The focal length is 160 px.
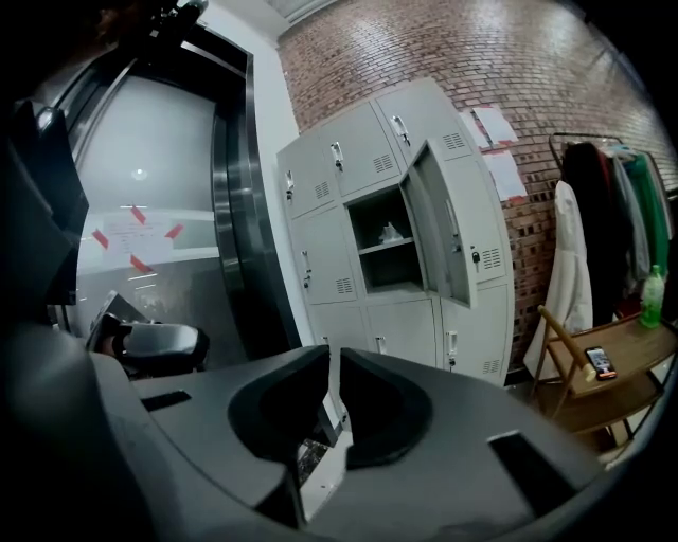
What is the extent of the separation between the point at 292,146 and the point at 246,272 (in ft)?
2.410

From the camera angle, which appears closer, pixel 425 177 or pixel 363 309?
pixel 425 177

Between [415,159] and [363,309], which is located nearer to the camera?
[415,159]

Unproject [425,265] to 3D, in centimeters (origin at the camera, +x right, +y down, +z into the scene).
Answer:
(32.5, -1.6, 54.5)

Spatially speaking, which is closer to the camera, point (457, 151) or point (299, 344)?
point (457, 151)

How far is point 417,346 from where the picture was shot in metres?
0.591

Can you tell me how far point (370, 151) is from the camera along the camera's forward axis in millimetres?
570

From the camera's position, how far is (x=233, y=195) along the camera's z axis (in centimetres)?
74.0

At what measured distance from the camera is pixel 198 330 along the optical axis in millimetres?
100

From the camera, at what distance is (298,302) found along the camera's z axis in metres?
0.829

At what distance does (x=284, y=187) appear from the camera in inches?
31.59

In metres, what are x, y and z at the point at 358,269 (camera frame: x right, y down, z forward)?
(0.091, -0.001, 0.673)

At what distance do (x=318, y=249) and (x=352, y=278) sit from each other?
0.217 meters

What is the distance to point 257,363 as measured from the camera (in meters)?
0.070

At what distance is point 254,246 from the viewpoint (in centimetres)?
69.5

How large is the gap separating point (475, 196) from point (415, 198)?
228 mm

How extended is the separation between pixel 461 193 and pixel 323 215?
0.568 m
